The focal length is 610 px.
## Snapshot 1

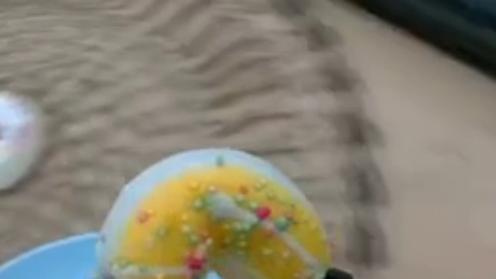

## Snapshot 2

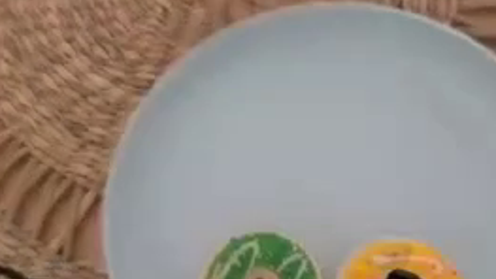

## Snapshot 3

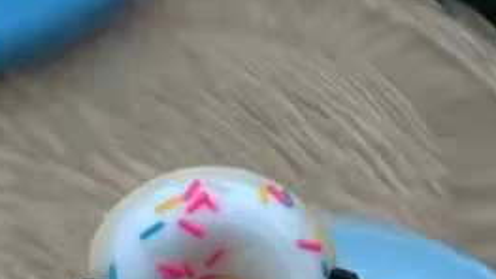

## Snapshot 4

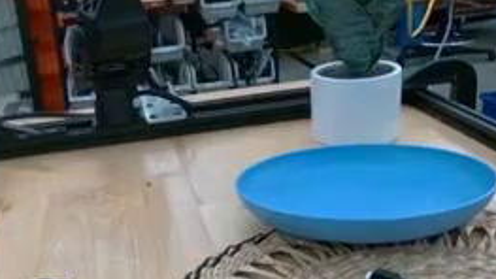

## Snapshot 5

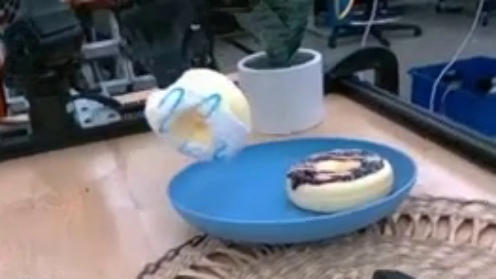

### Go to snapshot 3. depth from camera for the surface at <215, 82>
32 cm.

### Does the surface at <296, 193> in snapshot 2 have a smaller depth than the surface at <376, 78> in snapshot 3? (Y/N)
Y.

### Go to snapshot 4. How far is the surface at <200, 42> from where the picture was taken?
241 cm.

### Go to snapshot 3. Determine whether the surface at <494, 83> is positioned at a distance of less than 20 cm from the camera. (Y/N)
N.

